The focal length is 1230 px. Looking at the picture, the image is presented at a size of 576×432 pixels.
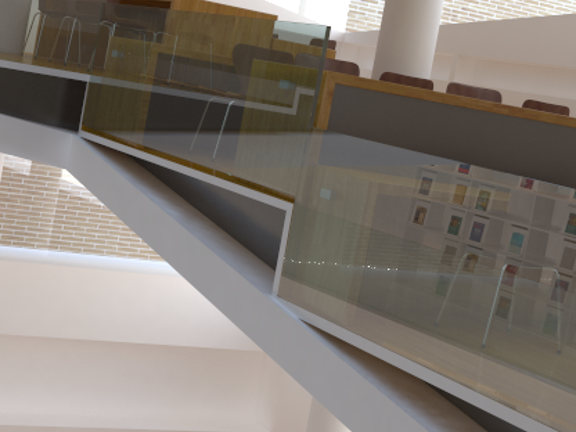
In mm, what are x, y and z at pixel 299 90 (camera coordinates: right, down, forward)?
(53, -563, 5487)

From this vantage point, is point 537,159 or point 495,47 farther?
point 495,47

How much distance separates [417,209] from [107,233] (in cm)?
844

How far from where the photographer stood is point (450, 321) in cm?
448

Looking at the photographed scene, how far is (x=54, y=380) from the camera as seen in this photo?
13030 mm

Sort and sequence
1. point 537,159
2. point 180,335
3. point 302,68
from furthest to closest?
1. point 180,335
2. point 537,159
3. point 302,68

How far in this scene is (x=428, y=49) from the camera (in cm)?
889

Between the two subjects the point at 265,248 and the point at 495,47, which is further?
the point at 495,47

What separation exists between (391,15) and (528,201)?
489 centimetres

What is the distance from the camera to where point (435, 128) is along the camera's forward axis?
5706mm

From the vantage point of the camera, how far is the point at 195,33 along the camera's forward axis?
6395 mm

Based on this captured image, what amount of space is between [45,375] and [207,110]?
24.3 ft

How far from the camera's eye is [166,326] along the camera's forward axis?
13021 mm

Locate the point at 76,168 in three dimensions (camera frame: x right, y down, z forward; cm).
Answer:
(-128, -29, 746)

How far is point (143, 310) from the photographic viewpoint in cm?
1287

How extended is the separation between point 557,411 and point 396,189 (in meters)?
1.18

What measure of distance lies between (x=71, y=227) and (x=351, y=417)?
26.7 ft

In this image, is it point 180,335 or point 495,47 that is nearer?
point 495,47

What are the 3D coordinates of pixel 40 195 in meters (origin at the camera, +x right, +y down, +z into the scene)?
(-2.49, -0.21, 12.40)

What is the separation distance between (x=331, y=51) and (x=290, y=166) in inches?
123

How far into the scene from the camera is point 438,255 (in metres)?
4.57

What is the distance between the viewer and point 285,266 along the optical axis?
5445 mm

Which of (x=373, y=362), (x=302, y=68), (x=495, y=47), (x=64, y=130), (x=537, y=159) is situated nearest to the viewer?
(x=373, y=362)
